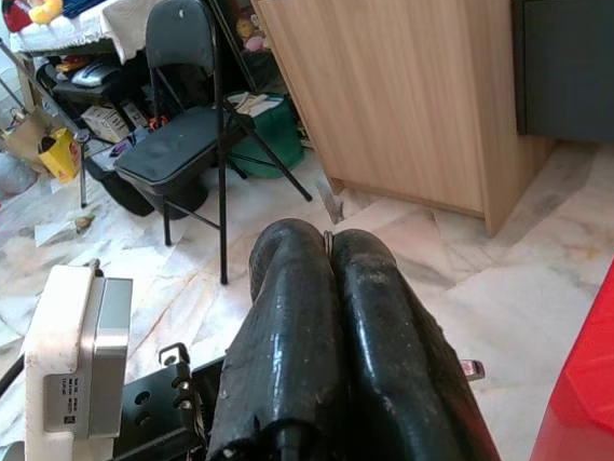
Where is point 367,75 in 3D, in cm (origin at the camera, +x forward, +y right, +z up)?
(109.0, 14.9, 38.8)

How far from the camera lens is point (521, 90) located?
3.403 feet

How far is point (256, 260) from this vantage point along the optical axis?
0.095m

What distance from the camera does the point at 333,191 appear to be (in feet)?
5.158

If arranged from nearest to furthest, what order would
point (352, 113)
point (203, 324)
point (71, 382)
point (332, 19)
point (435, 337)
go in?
point (435, 337)
point (71, 382)
point (332, 19)
point (352, 113)
point (203, 324)

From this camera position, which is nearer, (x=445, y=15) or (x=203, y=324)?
(x=445, y=15)

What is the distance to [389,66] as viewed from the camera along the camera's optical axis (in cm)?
102.9

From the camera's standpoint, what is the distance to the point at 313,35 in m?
1.116

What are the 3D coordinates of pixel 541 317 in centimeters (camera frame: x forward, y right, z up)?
(100.2, 53.6, -20.0)

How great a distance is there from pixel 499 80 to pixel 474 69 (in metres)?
0.121

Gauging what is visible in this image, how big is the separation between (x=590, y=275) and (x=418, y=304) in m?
1.163

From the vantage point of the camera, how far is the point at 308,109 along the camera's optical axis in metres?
1.358

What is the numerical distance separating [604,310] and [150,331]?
1.310 metres

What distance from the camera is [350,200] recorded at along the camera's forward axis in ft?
5.052

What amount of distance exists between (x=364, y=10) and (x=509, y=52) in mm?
346

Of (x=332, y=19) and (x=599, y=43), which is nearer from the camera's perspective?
(x=599, y=43)

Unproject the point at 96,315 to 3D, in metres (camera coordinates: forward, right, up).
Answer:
(0.131, -0.065, -0.026)

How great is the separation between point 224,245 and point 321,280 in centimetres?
140.8

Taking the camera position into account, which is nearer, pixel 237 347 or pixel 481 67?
pixel 237 347

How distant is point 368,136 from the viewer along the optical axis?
1.255m

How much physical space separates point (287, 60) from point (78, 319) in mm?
1243

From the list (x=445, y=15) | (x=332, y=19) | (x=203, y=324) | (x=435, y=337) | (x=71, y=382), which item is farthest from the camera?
(x=203, y=324)

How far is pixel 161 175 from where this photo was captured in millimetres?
1341
